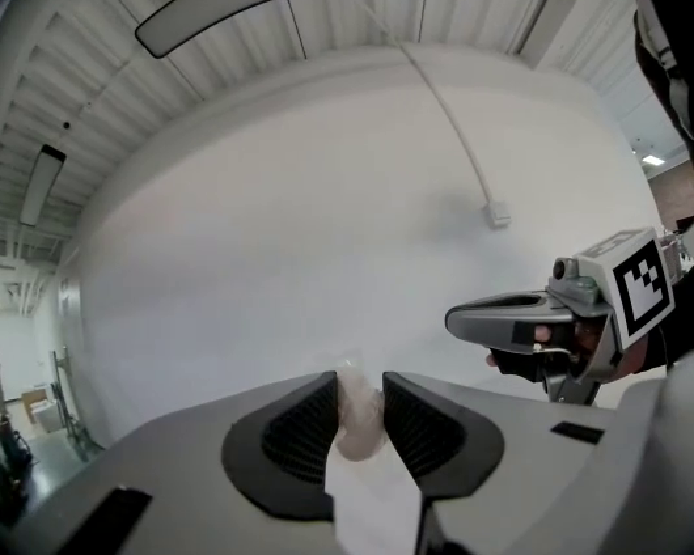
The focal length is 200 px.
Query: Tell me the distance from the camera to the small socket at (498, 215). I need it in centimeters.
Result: 55.3 cm
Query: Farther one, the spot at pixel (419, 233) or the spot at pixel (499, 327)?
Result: the spot at pixel (419, 233)
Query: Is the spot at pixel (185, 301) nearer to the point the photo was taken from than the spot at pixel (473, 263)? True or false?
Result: false
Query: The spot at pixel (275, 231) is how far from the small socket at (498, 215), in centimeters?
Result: 79.2 cm
